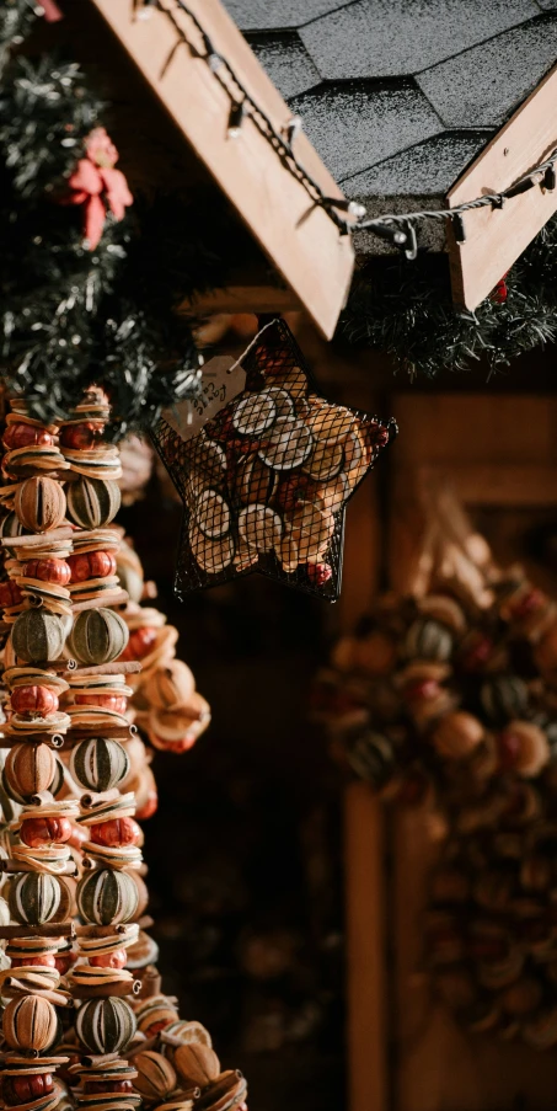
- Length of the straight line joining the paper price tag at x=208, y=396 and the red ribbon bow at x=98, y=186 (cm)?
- Best guess: 33.7 centimetres.
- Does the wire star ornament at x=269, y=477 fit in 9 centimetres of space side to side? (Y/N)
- N
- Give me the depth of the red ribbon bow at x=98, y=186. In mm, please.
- Depth: 1311 millimetres.
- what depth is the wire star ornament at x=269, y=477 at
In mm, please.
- Close to 1610 millimetres.
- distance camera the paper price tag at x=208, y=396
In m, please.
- 1.615 metres from the camera.
